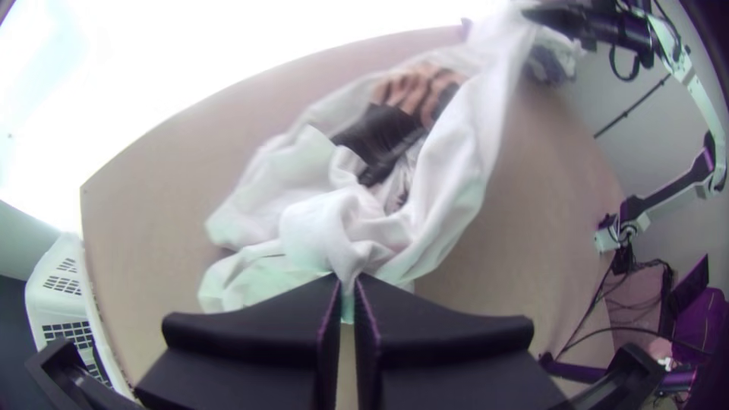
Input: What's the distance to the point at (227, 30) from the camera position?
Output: ~45.3 centimetres
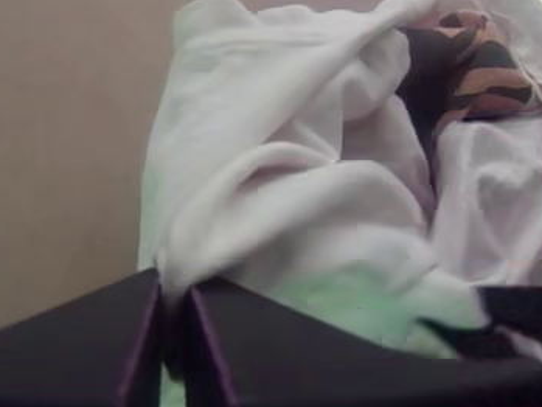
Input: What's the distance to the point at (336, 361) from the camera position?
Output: ~5.7 centimetres
